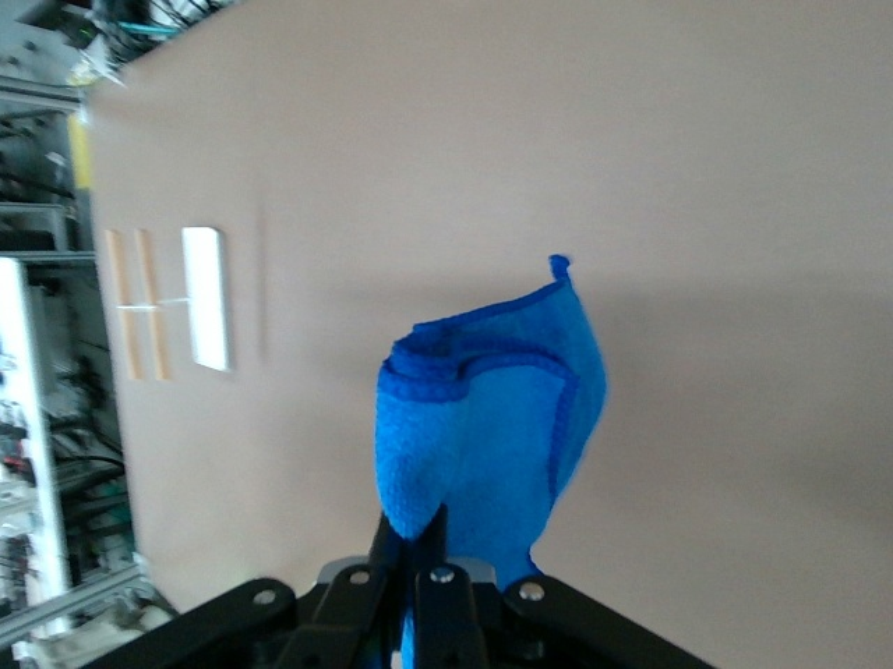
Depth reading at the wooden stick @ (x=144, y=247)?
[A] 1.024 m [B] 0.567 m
A
